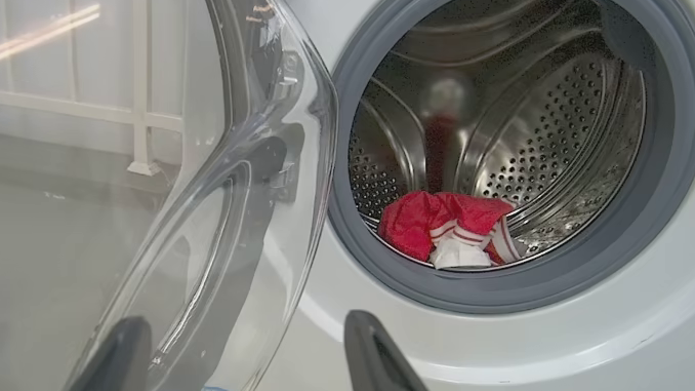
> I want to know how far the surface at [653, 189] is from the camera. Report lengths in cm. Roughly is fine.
48 cm or so.
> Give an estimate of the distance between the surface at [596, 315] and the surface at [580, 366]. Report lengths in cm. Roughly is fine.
Best guess: 5 cm.
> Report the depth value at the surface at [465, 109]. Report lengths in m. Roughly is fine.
That's 0.78 m.
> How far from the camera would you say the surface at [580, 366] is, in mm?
I'd say 529 mm.
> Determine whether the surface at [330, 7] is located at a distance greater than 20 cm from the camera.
Yes
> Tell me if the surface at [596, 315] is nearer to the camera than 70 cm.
Yes
